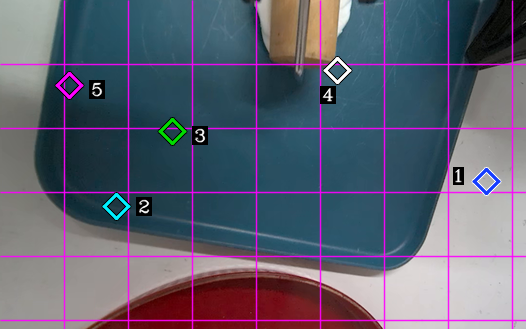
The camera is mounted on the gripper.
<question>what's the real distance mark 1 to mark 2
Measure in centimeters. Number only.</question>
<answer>29.5</answer>
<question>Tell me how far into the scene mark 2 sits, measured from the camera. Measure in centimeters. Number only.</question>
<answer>20.8</answer>
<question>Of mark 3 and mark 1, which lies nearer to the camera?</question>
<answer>mark 3</answer>
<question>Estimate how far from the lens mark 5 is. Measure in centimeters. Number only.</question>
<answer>19.5</answer>
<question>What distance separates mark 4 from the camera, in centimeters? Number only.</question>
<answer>22.2</answer>
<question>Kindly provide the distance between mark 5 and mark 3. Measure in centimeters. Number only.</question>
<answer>5.5</answer>
